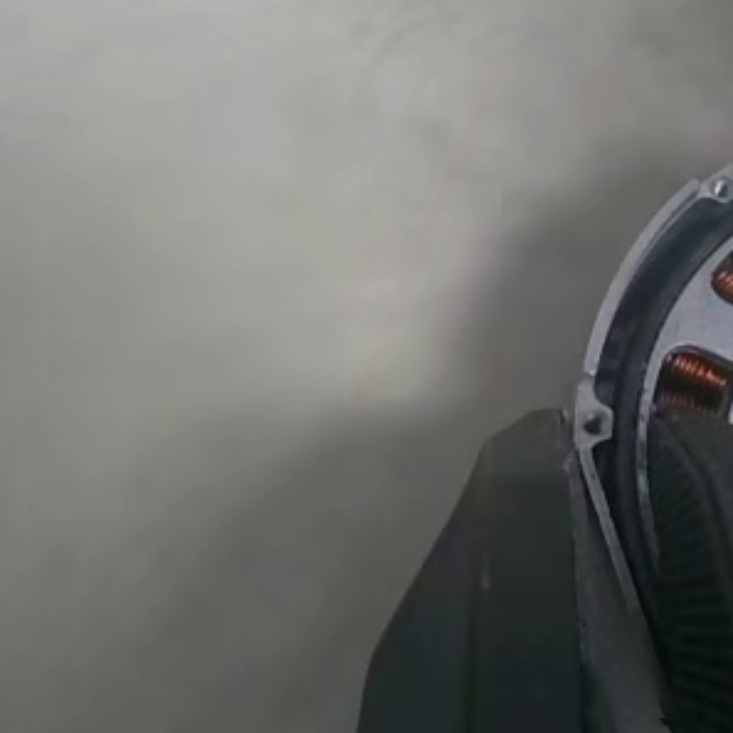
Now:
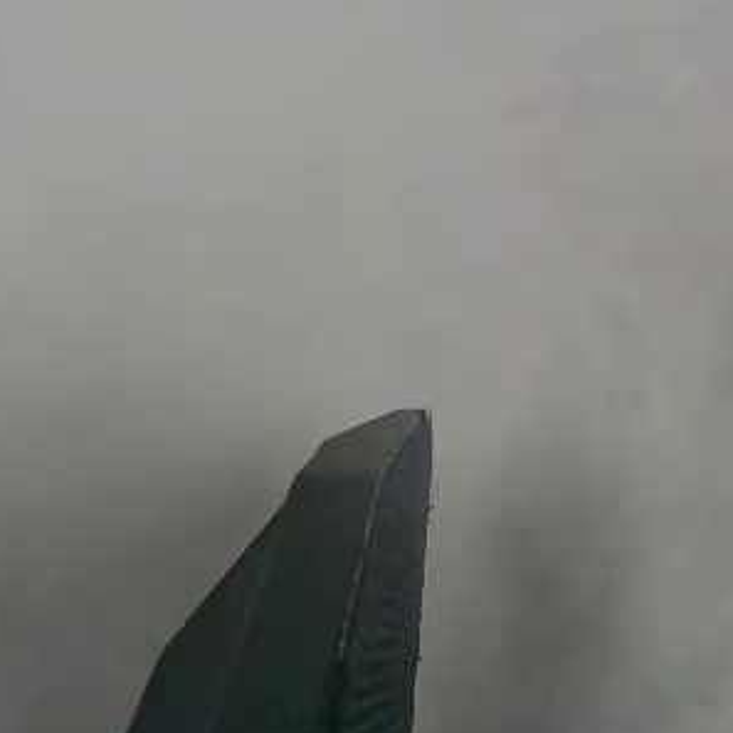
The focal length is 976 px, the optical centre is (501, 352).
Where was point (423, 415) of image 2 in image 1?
moved
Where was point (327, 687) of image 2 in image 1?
on the gripper
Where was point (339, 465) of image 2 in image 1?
on the gripper
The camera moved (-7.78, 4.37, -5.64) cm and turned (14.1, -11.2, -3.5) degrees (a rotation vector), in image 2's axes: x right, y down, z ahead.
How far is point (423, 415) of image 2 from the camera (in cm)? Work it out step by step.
Same point in image 1: it moved, so can't triangulate
Depth ≈ 10.0 cm
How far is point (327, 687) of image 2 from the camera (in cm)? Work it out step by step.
Same point in image 1: it moves with the camera, so can't triangulate
Depth ≈ 6.1 cm
